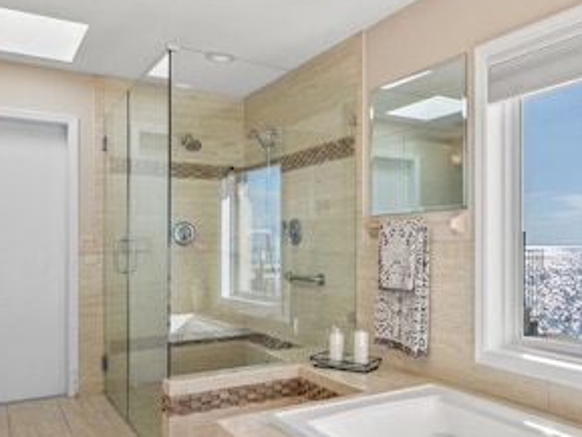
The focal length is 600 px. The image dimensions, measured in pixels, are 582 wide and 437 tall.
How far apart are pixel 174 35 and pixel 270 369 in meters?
1.98

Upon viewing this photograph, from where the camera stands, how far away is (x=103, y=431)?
3.66 metres

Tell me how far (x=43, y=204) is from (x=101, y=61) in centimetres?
109

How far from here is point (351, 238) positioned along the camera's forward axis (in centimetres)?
340

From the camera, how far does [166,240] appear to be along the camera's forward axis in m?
3.24

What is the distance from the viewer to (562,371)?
2157 mm

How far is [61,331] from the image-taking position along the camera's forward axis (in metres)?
4.46

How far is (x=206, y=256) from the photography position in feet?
11.1

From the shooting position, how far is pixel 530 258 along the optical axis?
2.52 metres

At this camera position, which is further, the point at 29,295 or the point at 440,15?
the point at 29,295

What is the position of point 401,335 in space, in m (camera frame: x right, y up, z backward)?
(0.55, -0.58, -2.91)

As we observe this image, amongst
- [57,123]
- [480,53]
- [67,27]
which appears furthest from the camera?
[57,123]

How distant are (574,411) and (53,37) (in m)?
3.57

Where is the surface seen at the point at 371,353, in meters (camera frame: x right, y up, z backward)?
(0.45, -0.73, -3.19)

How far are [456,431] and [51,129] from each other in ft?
11.5

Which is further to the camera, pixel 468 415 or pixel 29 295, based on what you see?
pixel 29 295

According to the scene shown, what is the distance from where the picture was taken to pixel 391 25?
3.17 meters

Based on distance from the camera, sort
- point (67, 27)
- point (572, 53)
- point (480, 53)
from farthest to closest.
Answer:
point (67, 27), point (480, 53), point (572, 53)

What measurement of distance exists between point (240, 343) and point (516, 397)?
1554 millimetres

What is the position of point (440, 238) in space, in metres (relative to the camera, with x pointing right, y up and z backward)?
(0.72, -0.10, -2.79)

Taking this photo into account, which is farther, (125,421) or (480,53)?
(125,421)

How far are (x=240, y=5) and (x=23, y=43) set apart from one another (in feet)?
5.47

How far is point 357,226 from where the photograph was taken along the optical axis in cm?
337
